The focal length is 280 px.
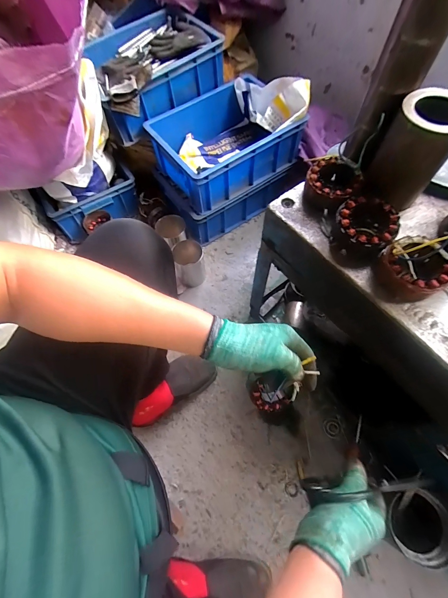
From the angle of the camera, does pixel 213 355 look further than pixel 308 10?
No

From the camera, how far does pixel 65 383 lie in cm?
38.8

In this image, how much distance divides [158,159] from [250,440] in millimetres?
864

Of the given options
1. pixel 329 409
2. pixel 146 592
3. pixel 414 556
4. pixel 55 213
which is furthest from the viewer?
pixel 55 213

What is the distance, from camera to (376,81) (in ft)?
1.304

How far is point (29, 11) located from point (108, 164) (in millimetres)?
392

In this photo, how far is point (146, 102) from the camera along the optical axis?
81.9 centimetres

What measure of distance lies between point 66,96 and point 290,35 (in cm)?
95.2

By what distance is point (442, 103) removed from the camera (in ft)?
1.246

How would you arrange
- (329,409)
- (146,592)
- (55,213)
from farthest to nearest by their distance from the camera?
(55,213), (329,409), (146,592)

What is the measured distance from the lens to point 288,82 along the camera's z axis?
2.601 feet

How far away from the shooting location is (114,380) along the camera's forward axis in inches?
16.32

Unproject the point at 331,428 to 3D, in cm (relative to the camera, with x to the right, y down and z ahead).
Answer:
(27.4, 33.3, 72.1)

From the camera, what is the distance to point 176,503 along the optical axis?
657 millimetres

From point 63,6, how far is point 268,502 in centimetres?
103.3

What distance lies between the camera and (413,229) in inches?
17.90

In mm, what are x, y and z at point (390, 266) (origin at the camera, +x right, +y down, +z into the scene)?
(226, -42, 394)

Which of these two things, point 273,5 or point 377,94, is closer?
point 377,94

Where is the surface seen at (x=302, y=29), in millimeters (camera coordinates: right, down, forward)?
(263, -905, 993)

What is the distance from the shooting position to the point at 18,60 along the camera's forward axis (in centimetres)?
37.5

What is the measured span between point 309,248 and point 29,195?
843 mm

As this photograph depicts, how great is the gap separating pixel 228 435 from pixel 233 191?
27.30 inches

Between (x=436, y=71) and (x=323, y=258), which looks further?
(x=436, y=71)
